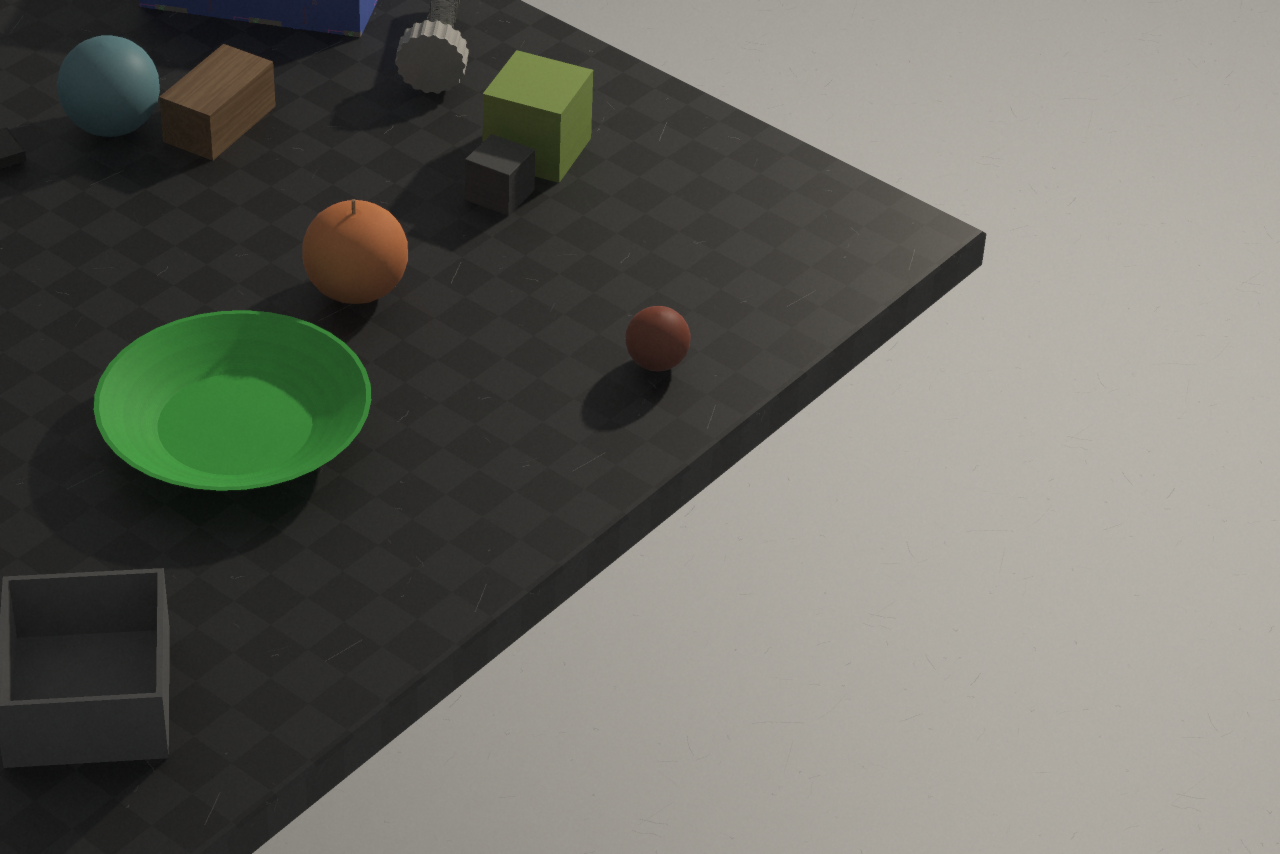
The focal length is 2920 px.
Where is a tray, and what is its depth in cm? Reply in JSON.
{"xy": [84, 668], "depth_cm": 157.9}
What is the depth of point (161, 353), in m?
1.76
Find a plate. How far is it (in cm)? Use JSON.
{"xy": [232, 400], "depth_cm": 174.7}
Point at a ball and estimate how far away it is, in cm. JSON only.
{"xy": [657, 338], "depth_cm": 176.1}
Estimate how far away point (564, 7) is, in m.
3.42
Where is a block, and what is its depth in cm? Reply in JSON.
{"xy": [217, 101], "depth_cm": 192.2}
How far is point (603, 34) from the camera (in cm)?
337.8
